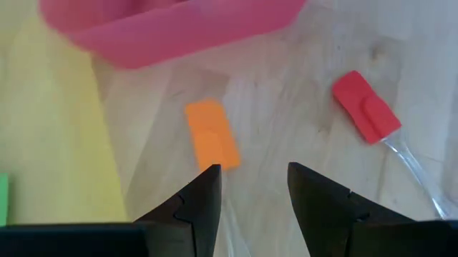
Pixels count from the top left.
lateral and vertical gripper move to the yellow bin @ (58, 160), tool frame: Left 5.8 inches, then down 1.2 inches.
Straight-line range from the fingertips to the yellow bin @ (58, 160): 6.5 inches.
